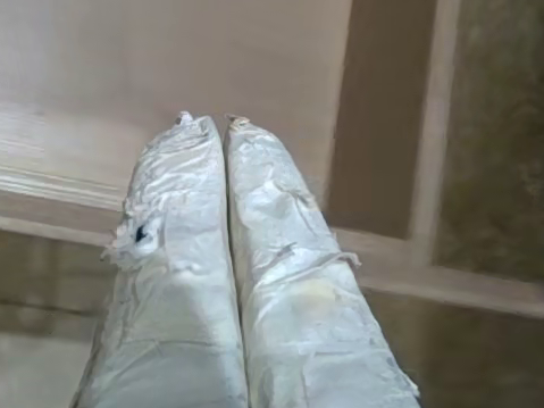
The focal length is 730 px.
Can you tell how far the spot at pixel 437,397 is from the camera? approximately 25.1 in
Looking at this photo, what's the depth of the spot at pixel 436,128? approximately 20.1 in
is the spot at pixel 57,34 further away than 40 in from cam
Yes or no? no
